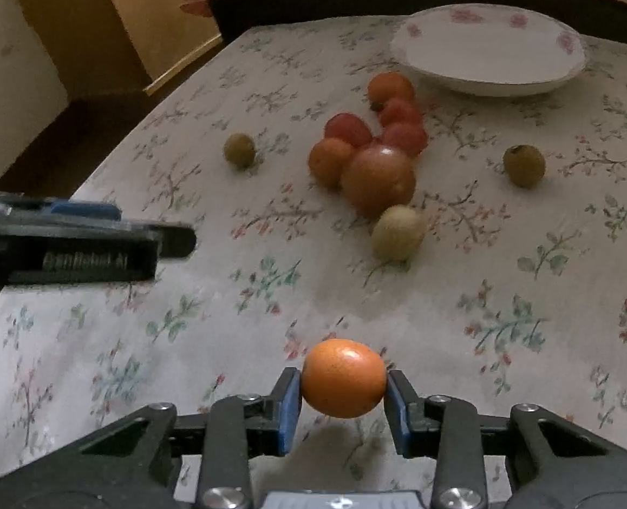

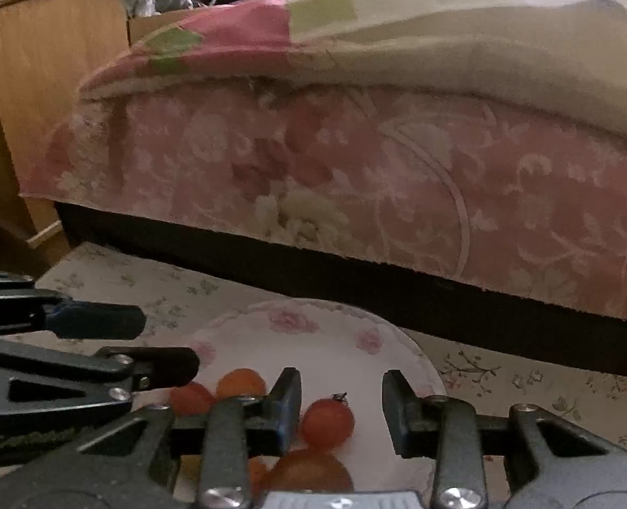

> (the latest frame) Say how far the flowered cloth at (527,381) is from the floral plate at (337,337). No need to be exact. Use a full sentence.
The straight-line distance between the flowered cloth at (527,381) and the floral plate at (337,337) is 14 cm.
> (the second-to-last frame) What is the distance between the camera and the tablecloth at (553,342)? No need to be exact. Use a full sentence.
The tablecloth at (553,342) is at a depth of 16 cm.
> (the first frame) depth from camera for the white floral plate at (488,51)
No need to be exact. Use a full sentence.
The depth of the white floral plate at (488,51) is 32 cm.
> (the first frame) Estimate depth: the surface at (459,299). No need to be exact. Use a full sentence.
The surface at (459,299) lies at roughly 19 cm from the camera.
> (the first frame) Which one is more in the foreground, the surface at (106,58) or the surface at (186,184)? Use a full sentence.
Out of the surface at (106,58) and the surface at (186,184), closest to the camera is the surface at (186,184).
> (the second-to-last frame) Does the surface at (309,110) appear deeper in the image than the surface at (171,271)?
Yes.
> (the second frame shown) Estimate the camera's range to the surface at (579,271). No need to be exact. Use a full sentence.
The surface at (579,271) appears at a camera distance of 20 cm.
